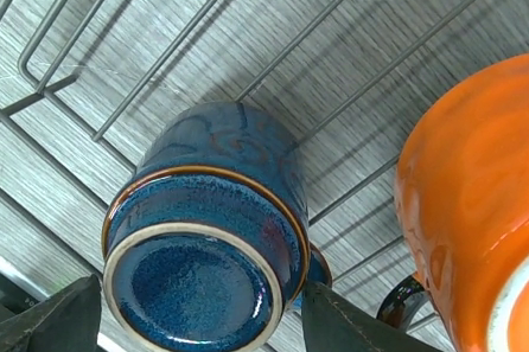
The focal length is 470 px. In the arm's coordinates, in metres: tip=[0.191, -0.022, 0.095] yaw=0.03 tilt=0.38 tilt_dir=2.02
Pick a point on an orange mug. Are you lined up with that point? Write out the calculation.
Orange mug: pixel (489, 191)
Spot straight below the gripper: (199, 291)
Error right in the image ≈ 0.074 m
Error up in the image ≈ 0.043 m
Image right, in the arm's axes = (cos(yaw), sin(yaw)) = (cos(0.03), sin(0.03)) = (1.000, 0.030)
Image up, in the arm's axes = (-sin(yaw), cos(yaw)) = (-0.030, 1.000)
Move = error right * image right + error up * image up = 0.074 * (1.000, 0.030) + 0.043 * (-0.030, 1.000) = (0.073, 0.045) m
Target = tip + move = (0.191, -0.022) + (0.073, 0.045) = (0.264, 0.023) m
Length of the move = sqrt(0.073^2 + 0.045^2) = 0.086 m
Lined up (within 0.02 m)? 0.086 >= 0.02, so no
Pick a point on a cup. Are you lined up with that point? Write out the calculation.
Cup: pixel (204, 241)
Spot straight below the gripper: (199, 291)
Error right in the image ≈ 0.004 m
Error up in the image ≈ 0.029 m
Image right, in the arm's axes = (cos(yaw), sin(yaw)) = (cos(0.03), sin(0.03)) = (1.000, 0.030)
Image up, in the arm's axes = (-sin(yaw), cos(yaw)) = (-0.030, 1.000)
Move = error right * image right + error up * image up = 0.004 * (1.000, 0.030) + 0.029 * (-0.030, 1.000) = (0.003, 0.029) m
Target = tip + move = (0.191, -0.022) + (0.003, 0.029) = (0.194, 0.007) m
Length of the move = sqrt(0.003^2 + 0.029^2) = 0.029 m
Lined up (within 0.02 m)? 0.029 >= 0.02, so no
